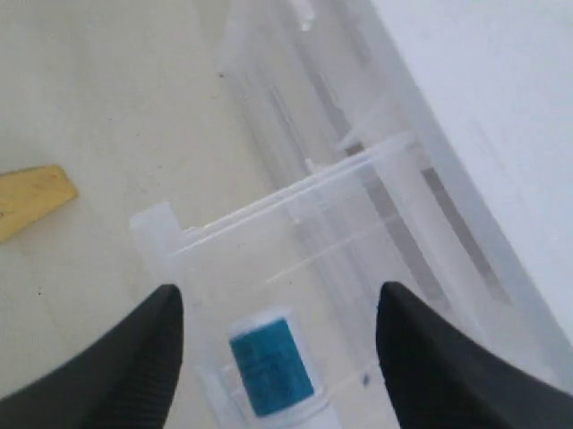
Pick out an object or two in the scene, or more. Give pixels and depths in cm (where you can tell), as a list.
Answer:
- bottle (271,365)
- yellow sponge (31,201): 35.3 cm

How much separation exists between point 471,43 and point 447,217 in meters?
0.10

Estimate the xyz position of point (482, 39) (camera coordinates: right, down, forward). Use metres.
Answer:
(0.103, -0.082, 0.234)

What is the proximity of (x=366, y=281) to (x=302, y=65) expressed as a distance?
173 millimetres

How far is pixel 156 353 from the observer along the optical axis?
0.10m

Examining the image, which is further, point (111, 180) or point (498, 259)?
point (111, 180)

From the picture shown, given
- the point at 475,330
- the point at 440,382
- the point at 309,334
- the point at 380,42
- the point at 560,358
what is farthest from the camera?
the point at 309,334

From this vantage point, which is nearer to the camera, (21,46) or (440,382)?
(440,382)

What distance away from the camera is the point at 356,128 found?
0.28m

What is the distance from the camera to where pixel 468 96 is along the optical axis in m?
0.22

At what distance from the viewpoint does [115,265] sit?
0.38m

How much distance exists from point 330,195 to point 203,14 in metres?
0.29

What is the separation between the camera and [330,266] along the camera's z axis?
0.41 metres

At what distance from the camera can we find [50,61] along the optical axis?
16.94 inches

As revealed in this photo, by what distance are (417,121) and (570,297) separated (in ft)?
0.34

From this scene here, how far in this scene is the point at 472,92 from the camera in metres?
0.22

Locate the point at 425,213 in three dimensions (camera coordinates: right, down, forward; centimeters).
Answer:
(8.8, 1.1, 27.8)

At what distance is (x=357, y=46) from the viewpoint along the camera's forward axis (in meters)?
0.24
